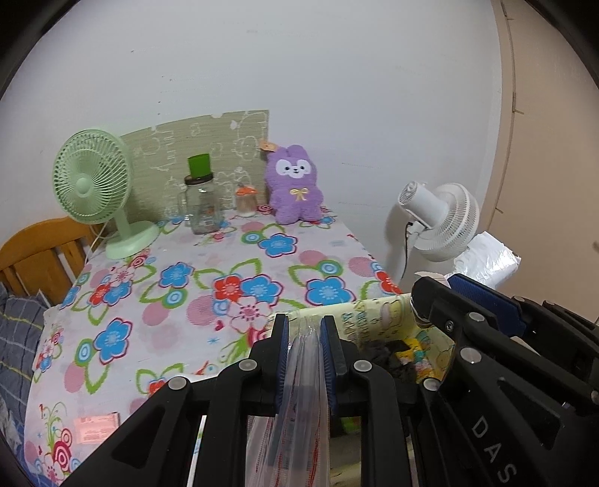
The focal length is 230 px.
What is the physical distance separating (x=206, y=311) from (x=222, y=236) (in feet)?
0.77

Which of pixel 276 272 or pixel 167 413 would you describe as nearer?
pixel 167 413

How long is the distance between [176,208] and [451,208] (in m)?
0.85

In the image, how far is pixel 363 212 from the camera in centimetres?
79.2

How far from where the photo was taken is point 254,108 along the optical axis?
507mm

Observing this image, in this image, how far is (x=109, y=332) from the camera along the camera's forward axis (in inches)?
10.69

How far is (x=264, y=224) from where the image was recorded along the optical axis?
1.851 ft

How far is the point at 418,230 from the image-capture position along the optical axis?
69.3cm

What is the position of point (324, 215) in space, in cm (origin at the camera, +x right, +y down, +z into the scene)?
(6.1, -12.5, 61.2)

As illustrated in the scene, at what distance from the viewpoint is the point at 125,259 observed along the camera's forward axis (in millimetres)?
438

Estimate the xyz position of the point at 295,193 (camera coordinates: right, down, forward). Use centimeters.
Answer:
(-1.5, -16.7, 54.3)

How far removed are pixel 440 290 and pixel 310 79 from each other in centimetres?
65.3

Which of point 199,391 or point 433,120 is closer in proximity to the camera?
point 199,391

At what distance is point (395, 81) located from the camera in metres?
0.53

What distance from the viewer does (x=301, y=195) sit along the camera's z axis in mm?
547

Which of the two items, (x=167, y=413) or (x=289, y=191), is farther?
(x=289, y=191)

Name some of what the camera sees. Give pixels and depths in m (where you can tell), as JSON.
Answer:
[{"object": "floral-covered table", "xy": [195, 299], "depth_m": 0.349}, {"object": "white fan", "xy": [442, 221], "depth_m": 0.636}, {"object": "small orange-capped bottle", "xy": [245, 200], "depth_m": 0.569}, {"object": "purple plush rabbit", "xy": [294, 187], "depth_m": 0.542}, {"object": "green desk fan", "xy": [94, 183]}]

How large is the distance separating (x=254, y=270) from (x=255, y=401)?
1.185 feet
